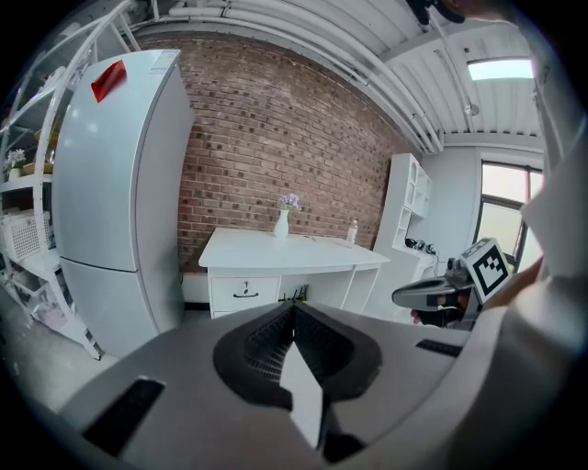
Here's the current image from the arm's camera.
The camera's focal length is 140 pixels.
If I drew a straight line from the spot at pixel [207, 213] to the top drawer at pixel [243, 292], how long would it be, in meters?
Approximately 0.659 m
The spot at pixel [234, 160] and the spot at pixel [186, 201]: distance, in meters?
Approximately 0.449 m
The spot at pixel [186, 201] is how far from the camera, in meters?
Approximately 0.821 m
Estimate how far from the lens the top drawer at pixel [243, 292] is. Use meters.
Approximately 0.580 m
